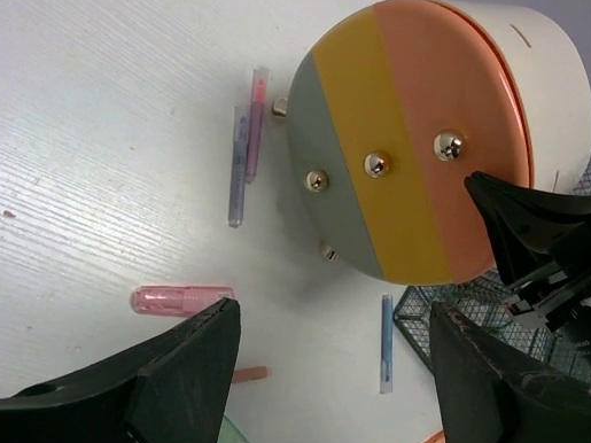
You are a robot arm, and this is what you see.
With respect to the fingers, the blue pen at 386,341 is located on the right.
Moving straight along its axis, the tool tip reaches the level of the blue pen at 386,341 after 19 cm.
